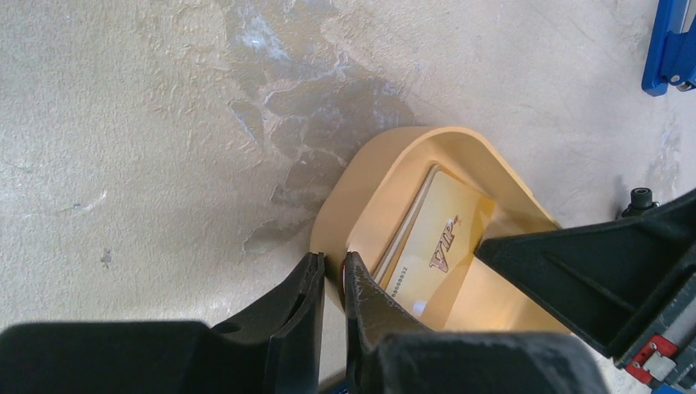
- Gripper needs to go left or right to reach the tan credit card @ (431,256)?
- Right
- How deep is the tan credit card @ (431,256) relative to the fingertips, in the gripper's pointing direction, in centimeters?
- Approx. 3.1 cm
